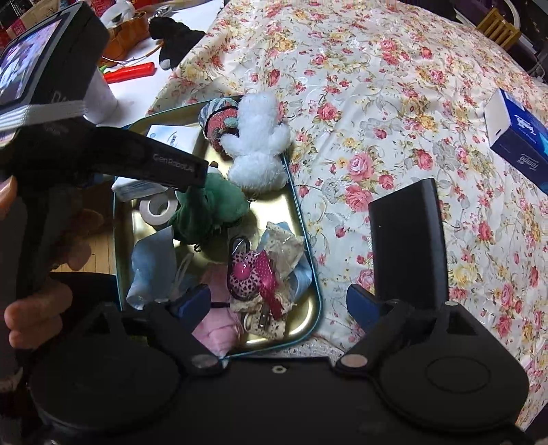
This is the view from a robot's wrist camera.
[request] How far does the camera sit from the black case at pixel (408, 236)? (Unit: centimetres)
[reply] Around 16.9 centimetres.
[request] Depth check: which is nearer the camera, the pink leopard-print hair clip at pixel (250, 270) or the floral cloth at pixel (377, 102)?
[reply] The pink leopard-print hair clip.
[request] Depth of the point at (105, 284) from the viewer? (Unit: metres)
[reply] Around 0.251 metres.
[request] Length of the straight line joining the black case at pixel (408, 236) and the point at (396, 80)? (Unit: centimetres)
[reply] Around 21.2 centimetres.
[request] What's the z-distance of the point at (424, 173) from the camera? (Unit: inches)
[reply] Around 8.8 inches.
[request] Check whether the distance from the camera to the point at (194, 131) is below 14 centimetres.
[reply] No.
